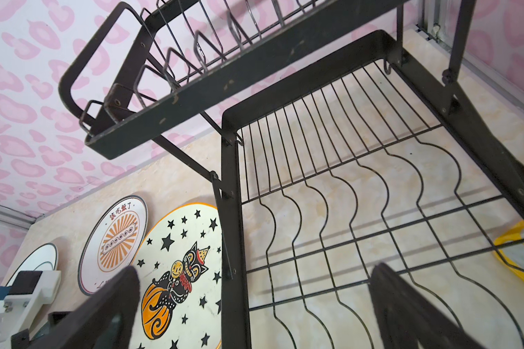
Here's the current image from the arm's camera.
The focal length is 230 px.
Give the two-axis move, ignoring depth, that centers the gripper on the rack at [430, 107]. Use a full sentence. Lining the jaws up with the rack requires a translation of 22.0cm to the right and 0.2cm up.
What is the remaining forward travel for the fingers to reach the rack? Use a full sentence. In the gripper's forward direction, the gap from the tips to the rack measures 20.7cm.
